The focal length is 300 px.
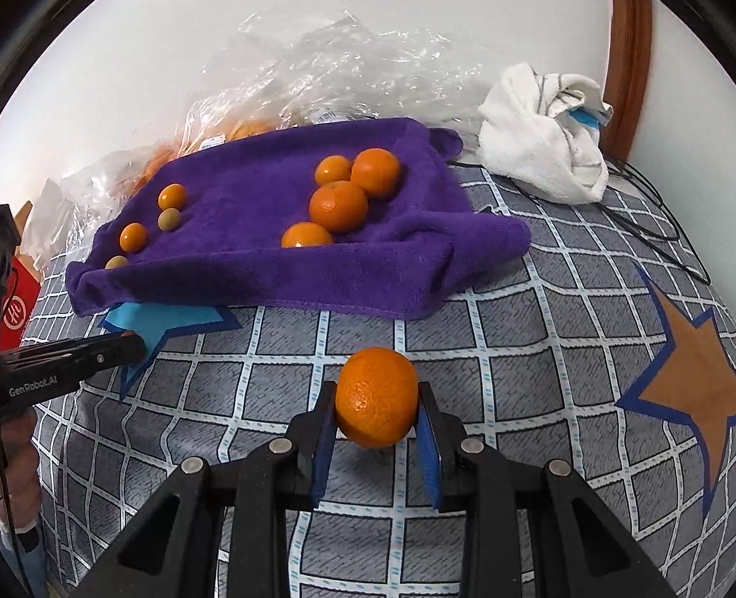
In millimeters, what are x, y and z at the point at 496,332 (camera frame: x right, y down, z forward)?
(70, 18, 149)

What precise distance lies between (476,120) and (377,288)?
30.5 cm

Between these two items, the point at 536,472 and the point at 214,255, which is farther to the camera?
the point at 214,255

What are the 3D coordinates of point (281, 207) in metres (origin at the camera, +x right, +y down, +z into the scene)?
(-0.074, -0.079, 0.237)

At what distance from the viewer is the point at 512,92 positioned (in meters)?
0.204

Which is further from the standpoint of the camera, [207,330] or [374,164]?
[374,164]

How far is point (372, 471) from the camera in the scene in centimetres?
11.5

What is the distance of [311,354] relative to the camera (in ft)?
0.511

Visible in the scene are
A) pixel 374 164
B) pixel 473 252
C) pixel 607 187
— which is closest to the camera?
pixel 473 252

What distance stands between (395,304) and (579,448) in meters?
0.122

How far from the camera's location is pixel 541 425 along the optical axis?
112 mm

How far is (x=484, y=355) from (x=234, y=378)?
13.6 cm

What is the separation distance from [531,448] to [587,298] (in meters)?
0.106

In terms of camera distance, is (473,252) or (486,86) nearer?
(473,252)

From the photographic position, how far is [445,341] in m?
0.149

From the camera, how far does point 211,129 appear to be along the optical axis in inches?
13.38

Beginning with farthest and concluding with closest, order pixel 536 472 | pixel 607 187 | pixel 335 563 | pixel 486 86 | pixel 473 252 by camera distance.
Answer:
pixel 486 86
pixel 607 187
pixel 473 252
pixel 335 563
pixel 536 472

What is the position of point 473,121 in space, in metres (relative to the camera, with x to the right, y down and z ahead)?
(0.131, -0.229, 0.310)

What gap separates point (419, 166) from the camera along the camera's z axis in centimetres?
20.1

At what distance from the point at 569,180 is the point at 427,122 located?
193 millimetres

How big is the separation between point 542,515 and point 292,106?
0.449m

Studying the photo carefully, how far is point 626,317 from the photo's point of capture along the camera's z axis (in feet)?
0.452

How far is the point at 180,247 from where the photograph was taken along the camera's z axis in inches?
8.95
